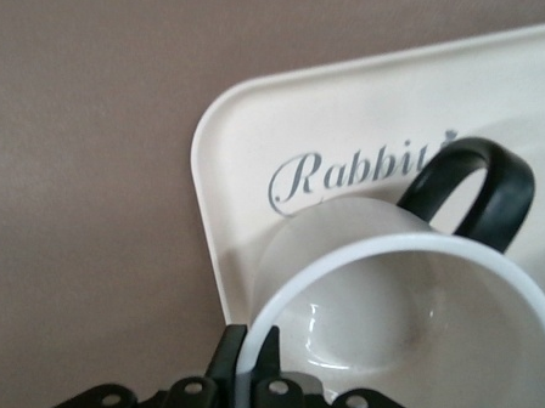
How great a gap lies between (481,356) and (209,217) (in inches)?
4.74

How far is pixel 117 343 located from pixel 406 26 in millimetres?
196

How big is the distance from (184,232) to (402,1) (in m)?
0.138

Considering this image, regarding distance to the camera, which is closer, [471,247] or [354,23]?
[471,247]

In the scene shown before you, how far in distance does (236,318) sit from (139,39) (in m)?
0.130

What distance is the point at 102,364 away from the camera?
0.753ft

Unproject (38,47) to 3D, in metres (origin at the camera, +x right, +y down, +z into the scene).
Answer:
(-0.101, -0.067, 0.201)

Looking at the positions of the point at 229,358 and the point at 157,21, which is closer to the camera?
the point at 229,358

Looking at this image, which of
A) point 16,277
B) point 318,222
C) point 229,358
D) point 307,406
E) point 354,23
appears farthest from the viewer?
point 16,277

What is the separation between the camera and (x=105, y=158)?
0.210m

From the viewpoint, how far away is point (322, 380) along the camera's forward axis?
209 millimetres

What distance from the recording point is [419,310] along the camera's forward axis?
0.668 feet

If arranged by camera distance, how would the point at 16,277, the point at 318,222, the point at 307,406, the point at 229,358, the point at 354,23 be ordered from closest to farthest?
the point at 307,406 < the point at 229,358 < the point at 318,222 < the point at 354,23 < the point at 16,277

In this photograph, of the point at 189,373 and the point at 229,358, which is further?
the point at 189,373

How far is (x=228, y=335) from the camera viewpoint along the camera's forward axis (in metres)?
0.155

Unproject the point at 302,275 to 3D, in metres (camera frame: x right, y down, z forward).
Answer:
(0.008, 0.018, 0.122)

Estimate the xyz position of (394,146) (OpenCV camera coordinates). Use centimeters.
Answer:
(5.3, -2.5, 20.4)

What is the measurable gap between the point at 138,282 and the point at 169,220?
3.4cm

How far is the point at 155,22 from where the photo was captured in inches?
7.81

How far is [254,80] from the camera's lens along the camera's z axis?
0.196m

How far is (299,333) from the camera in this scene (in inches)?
8.34

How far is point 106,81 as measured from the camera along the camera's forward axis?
0.667 feet

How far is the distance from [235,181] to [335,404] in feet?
0.379
